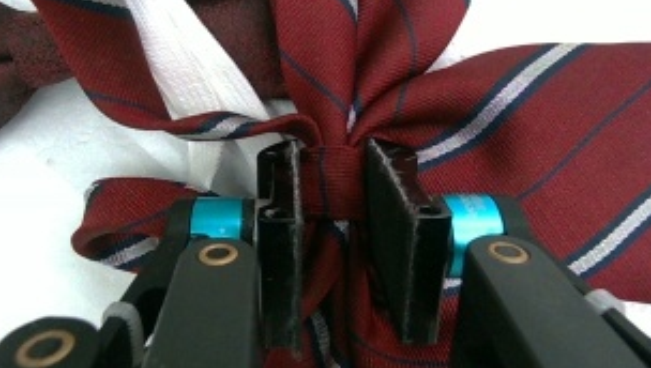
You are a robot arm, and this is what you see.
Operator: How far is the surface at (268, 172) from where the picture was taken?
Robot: 3.3 inches
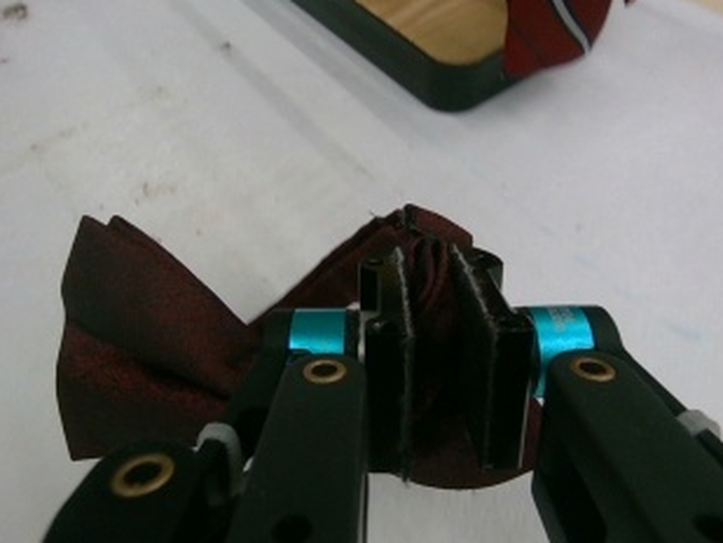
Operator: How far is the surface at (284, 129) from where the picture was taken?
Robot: 10.2 inches
